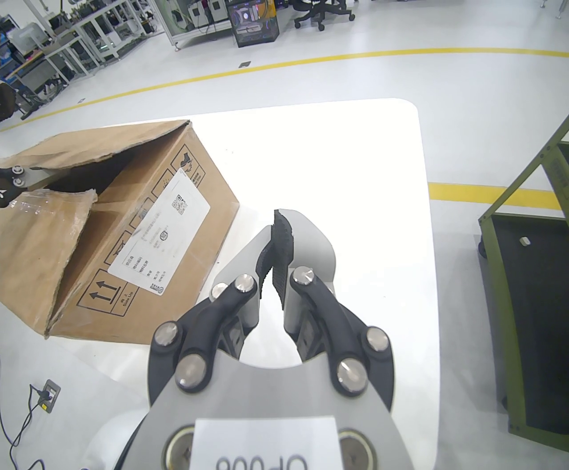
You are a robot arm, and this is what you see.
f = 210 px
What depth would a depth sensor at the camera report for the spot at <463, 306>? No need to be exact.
28 inches
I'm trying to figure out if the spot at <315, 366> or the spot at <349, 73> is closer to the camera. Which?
the spot at <315, 366>
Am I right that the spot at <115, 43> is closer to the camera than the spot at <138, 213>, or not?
no
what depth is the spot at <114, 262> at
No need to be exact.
8 inches
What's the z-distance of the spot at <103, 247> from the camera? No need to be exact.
7 inches
